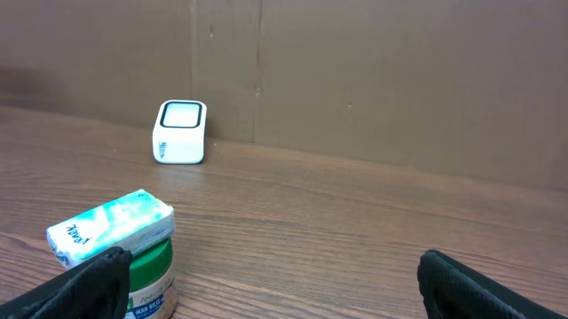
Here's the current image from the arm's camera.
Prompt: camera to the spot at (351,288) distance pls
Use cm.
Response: The spot at (351,288) sits about 31 cm away.

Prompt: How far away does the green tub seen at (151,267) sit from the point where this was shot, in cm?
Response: Maybe 22 cm.

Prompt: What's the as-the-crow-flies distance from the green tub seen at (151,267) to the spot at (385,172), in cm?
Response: 48 cm

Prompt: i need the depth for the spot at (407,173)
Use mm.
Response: Maybe 589 mm.

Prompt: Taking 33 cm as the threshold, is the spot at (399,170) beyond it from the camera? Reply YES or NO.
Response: YES

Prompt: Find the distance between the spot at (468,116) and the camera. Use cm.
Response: 55 cm from the camera.

